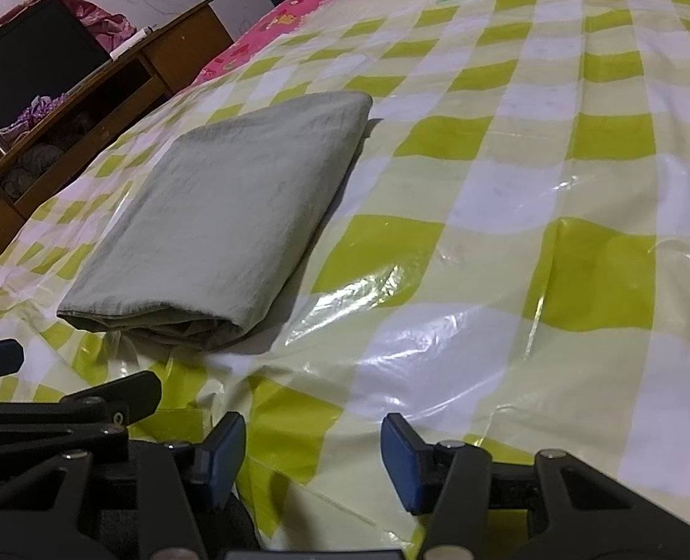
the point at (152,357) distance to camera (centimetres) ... 27.5
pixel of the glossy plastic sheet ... (535,281)
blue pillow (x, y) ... not found
